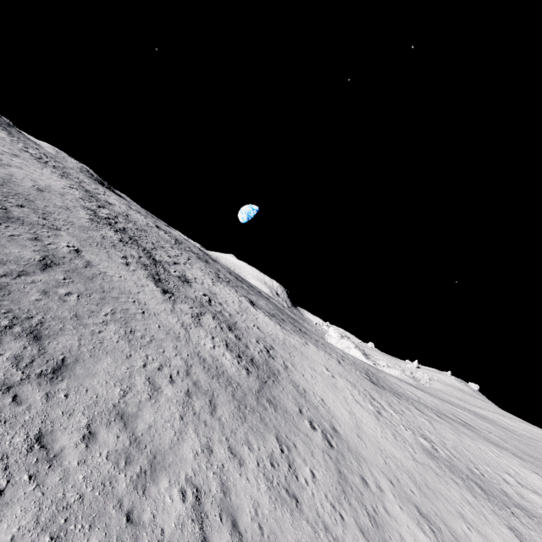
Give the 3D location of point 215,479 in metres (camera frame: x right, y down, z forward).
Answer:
(-1.72, 6.48, 8.41)

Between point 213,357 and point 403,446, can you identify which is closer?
point 213,357

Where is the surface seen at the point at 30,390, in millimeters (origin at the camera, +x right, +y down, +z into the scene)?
(-6560, 3263, 7379)

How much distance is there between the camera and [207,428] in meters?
10.2

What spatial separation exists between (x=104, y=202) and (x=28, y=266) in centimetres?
3534

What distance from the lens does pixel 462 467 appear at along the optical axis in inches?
804

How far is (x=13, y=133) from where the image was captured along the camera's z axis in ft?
183

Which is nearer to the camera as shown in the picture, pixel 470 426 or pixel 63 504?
pixel 63 504

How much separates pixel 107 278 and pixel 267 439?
12814mm

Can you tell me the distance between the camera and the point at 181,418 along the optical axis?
9.81 m

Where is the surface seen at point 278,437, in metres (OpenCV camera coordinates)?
(0.32, 7.48, 12.18)

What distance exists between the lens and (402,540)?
10.7 m

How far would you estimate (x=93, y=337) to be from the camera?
35.6 feet

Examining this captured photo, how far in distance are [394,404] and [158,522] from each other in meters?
27.2

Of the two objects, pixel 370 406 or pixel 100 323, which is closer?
pixel 100 323

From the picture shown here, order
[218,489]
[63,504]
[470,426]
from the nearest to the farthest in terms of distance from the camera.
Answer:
1. [63,504]
2. [218,489]
3. [470,426]

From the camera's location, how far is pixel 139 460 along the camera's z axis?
24.7ft

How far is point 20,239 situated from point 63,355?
902 cm

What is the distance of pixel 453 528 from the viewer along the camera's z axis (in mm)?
13242

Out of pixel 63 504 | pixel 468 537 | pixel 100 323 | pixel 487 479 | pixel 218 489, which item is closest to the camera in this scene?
pixel 63 504

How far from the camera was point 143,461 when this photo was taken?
757 cm

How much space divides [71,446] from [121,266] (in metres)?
15.0

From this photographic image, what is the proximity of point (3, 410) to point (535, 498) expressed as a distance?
33706 mm
